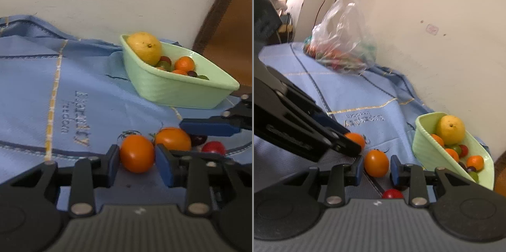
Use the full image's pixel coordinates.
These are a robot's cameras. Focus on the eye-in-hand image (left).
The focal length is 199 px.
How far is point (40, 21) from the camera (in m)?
0.300
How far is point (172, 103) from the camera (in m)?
0.265
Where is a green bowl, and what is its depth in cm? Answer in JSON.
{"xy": [169, 90], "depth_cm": 24.5}
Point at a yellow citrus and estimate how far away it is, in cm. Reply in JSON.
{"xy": [145, 47], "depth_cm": 30.7}
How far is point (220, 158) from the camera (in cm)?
11.0
